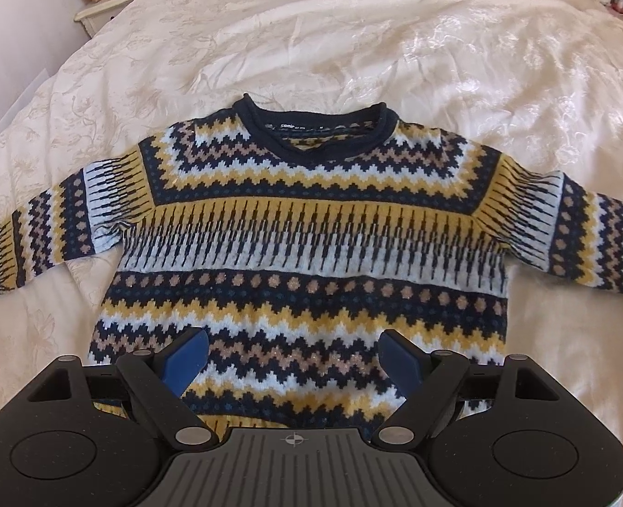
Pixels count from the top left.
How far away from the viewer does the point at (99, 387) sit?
roughly 0.080 m
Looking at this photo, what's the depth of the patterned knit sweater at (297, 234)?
roughly 0.338 m
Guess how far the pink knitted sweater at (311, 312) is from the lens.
not in frame
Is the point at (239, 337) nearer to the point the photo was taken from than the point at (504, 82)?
yep
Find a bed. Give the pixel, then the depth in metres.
(344, 39), 0.499 m
